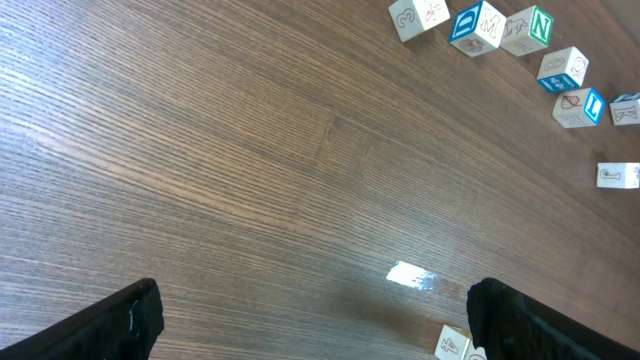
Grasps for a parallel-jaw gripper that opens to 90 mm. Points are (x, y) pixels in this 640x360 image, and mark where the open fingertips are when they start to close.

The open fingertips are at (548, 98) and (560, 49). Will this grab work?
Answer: Yes

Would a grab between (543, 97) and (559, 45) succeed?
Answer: Yes

